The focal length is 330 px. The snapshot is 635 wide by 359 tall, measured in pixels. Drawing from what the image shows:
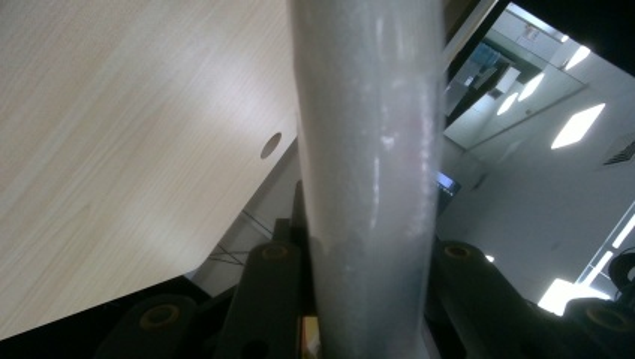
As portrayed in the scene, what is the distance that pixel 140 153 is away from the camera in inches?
10.38

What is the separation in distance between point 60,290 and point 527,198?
4085 millimetres

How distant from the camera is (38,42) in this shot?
0.150m

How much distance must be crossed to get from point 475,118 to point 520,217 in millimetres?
1338

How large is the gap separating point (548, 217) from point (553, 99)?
159.0 centimetres

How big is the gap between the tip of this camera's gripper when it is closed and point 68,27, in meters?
0.158

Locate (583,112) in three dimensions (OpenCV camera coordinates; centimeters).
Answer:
(280.2, -69.9, 339.3)

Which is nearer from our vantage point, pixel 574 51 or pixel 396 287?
pixel 396 287

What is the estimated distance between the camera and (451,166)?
4.303m

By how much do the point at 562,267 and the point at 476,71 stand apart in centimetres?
232.5

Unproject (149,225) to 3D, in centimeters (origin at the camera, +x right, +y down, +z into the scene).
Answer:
(-18.4, 5.0, 35.7)

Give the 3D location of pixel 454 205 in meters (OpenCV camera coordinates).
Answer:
(1.860, 0.357, 4.382)

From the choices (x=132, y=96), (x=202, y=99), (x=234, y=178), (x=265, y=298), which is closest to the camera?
(x=265, y=298)

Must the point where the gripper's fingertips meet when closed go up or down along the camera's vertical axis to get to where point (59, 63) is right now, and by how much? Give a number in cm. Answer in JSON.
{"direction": "up", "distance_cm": 6.5}

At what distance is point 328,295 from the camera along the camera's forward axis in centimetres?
7.0

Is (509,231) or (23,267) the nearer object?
(23,267)

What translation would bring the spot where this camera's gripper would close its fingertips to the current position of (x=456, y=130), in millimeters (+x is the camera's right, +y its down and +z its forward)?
(1780, -629, 4056)

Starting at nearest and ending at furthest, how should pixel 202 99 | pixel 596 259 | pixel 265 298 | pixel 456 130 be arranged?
pixel 265 298 < pixel 202 99 < pixel 596 259 < pixel 456 130

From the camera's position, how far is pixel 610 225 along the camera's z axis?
266.4 centimetres

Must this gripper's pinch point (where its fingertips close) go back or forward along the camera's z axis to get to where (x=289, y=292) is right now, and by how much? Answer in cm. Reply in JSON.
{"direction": "back", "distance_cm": 4.9}

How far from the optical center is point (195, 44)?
0.786 feet

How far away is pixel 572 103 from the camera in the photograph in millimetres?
3609

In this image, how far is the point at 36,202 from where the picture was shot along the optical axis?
205 millimetres

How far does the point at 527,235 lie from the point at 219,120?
12.266 feet

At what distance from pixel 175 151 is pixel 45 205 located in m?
0.114

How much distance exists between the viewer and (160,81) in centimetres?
23.3
